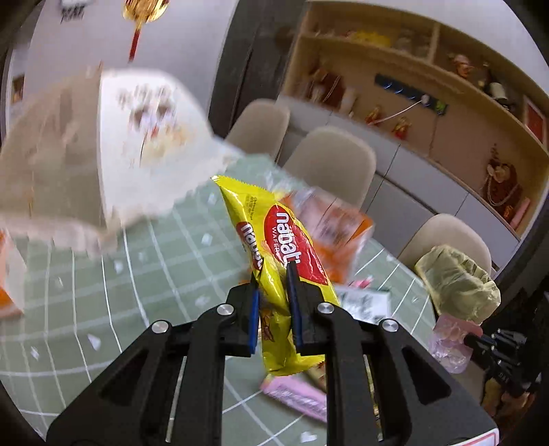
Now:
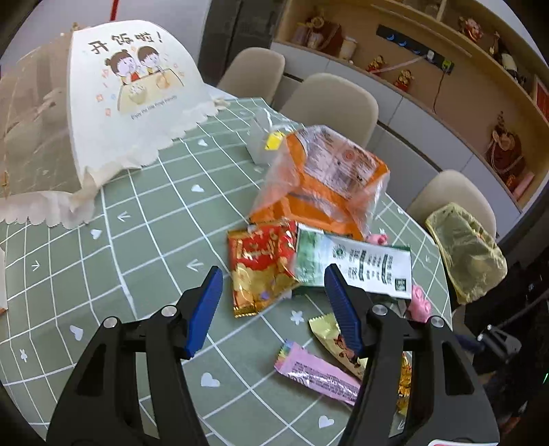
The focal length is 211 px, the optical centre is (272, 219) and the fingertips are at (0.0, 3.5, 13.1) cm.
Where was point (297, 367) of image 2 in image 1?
[280, 388]
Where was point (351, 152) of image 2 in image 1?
[337, 211]
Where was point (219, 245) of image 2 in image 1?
[224, 285]
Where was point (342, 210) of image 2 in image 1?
[330, 260]
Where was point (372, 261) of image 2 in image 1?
[352, 302]
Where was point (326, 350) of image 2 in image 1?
[309, 377]
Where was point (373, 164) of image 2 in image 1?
[358, 221]
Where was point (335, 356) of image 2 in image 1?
[315, 381]
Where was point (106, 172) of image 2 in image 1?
[130, 217]
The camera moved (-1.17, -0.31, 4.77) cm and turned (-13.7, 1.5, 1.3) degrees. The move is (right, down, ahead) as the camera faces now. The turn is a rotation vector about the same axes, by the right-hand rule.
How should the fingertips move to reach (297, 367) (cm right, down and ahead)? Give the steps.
In image 1: (280, 388)
Lens distortion: too large to triangulate
Estimated depth ≈ 14.0 cm
Right of the camera ≈ 2.0 cm
Down from the camera ≈ 12.1 cm
From the fingertips = (right, down, depth) - fingertips = (2.0, 12.1, 14.0) - (0.0, 3.5, 13.1) = (2.0, 8.6, 0.9) cm
If I closed now, would that point be between the fingertips? no
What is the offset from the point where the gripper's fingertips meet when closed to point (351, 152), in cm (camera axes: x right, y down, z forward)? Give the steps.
In image 1: (337, 211)
Lens distortion: too large to triangulate
Estimated depth ≈ 22.5 cm
Right of the camera ≈ 9.2 cm
Down from the camera ≈ -7.8 cm
From the fingertips = (right, down, depth) - fingertips = (9.2, -7.8, 22.5) - (0.0, 3.5, 13.1) = (9.2, -11.3, 9.4) cm
If I closed now, would that point be between the fingertips? no
